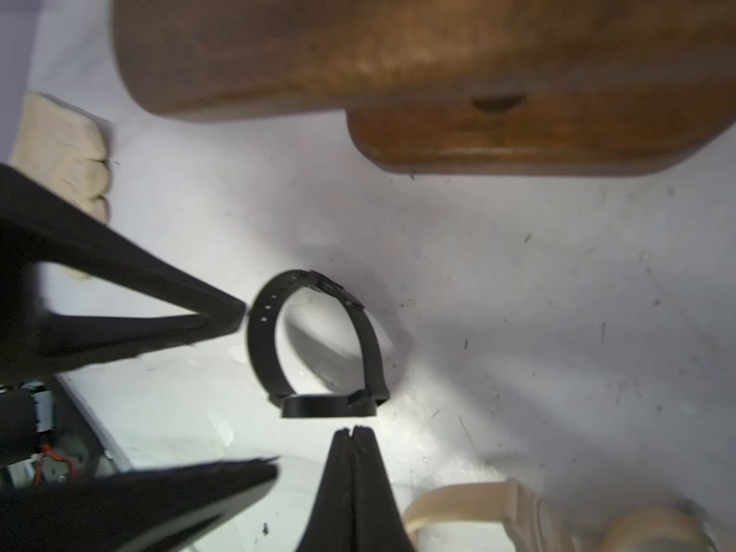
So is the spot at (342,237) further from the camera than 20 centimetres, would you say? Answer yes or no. No.
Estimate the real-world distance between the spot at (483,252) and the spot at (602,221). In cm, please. 4.0 centimetres.
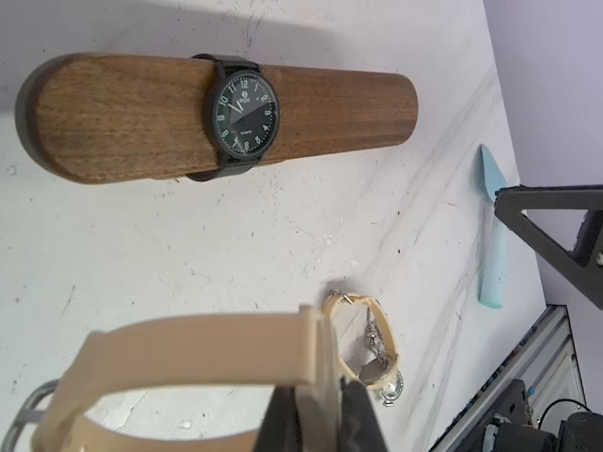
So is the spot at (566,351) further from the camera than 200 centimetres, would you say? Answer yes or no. No.
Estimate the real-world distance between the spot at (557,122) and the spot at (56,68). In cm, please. 70.1 centimetres.
